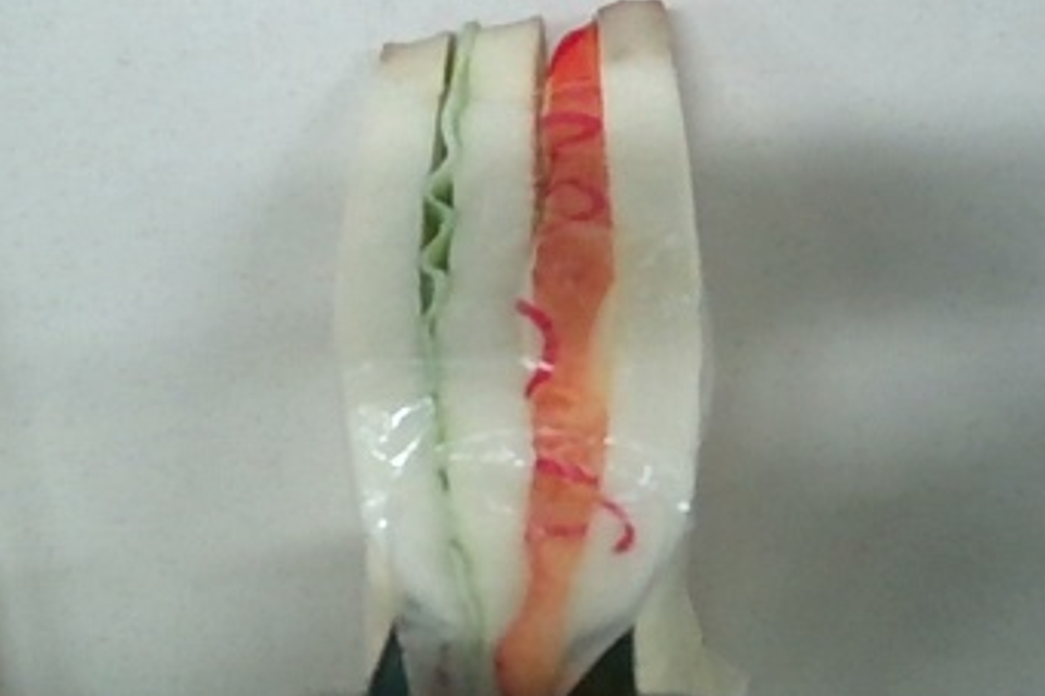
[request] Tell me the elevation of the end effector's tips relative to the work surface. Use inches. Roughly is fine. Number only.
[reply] 2
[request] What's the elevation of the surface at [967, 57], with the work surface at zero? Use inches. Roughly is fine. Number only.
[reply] 0
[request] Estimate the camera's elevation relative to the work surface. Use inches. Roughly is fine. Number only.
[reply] 8
